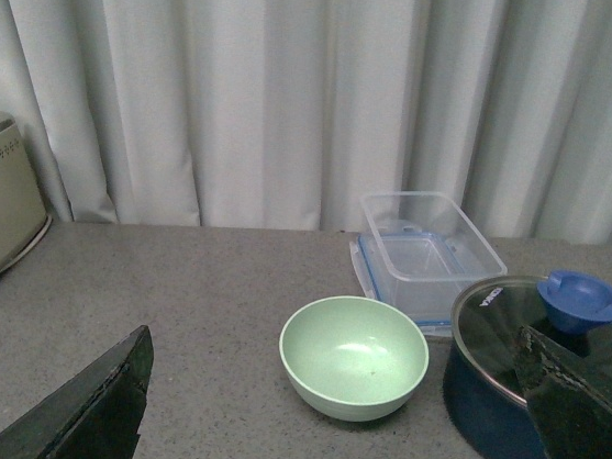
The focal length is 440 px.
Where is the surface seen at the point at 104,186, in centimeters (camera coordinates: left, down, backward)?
(30.9, -6.7, -65.9)

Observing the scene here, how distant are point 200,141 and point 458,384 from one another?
1.502 feet

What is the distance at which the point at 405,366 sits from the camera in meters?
0.41

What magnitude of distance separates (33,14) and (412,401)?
603 millimetres

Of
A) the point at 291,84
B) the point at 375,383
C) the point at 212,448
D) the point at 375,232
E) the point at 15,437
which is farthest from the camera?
the point at 291,84

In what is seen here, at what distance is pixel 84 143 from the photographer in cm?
60.4

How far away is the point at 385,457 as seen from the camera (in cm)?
35.9

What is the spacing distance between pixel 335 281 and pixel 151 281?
24.1 centimetres

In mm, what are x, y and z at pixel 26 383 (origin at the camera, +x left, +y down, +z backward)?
(276, 153, -416)

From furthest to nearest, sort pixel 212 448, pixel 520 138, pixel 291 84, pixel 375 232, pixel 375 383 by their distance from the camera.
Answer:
pixel 520 138 > pixel 291 84 > pixel 375 232 > pixel 375 383 > pixel 212 448

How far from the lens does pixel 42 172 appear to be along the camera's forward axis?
64.3cm

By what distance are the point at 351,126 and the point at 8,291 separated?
0.50 meters

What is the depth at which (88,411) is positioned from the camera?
7.2 cm

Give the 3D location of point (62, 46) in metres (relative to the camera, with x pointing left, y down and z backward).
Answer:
(0.306, -0.230, -0.537)

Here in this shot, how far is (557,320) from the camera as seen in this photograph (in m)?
0.34

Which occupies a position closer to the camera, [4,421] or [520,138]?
[4,421]

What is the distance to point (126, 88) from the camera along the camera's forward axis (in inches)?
22.16

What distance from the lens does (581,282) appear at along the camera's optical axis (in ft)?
1.13

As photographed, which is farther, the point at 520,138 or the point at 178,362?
the point at 520,138

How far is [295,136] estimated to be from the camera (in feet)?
2.00

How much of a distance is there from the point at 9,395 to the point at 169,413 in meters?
0.16

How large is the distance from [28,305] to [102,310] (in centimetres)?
9.7

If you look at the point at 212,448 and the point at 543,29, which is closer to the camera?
the point at 212,448
